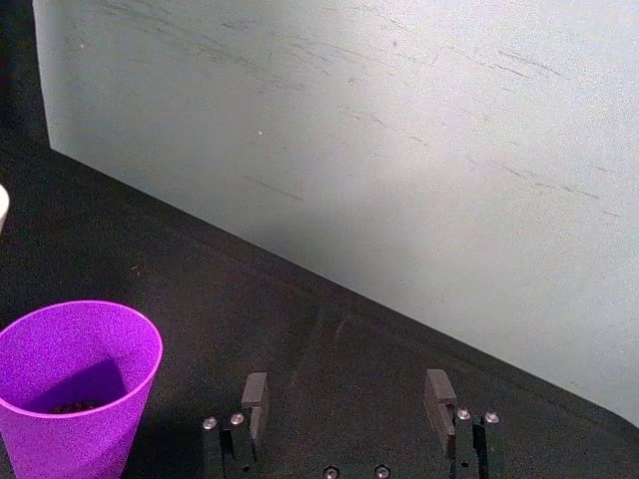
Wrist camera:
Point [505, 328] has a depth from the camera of 72 cm.
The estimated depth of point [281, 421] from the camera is 29 cm.
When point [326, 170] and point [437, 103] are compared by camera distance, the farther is point [326, 170].
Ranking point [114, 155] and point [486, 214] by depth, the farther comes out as point [114, 155].
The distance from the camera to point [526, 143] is 59 cm.
